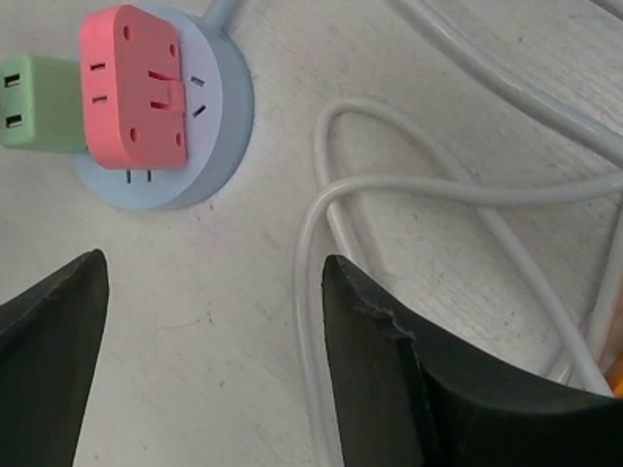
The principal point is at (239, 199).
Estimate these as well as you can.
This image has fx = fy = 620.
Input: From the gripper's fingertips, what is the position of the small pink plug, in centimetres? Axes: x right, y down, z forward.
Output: (-3.5, -6.3, 9.2)
